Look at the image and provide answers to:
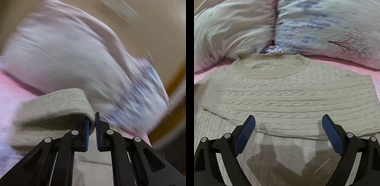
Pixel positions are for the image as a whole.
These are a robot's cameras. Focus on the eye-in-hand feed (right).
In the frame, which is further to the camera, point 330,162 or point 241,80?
point 241,80

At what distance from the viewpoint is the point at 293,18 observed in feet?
0.584

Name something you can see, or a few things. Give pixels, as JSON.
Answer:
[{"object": "rough cable-knit beige sweater", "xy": [289, 96]}]

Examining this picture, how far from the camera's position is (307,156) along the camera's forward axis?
100mm

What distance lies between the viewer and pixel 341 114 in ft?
0.423

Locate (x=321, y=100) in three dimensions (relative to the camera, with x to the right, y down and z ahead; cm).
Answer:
(5.9, 1.2, 15.1)

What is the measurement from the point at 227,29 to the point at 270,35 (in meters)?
0.135

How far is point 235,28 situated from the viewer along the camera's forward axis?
0.617 feet

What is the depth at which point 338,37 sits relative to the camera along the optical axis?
0.168m

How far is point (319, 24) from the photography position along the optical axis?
16.5 cm

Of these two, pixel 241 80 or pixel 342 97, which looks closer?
pixel 342 97

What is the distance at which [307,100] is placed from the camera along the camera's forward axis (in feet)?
0.506

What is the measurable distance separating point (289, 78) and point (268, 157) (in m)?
0.149

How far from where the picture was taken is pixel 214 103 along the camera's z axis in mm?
168

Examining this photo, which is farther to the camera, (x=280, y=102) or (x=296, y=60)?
(x=296, y=60)

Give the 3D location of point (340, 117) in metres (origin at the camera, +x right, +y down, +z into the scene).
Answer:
(0.083, 0.038, 0.126)

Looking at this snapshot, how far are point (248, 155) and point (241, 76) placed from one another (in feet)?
0.586

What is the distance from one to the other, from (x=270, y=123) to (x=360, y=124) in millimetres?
144
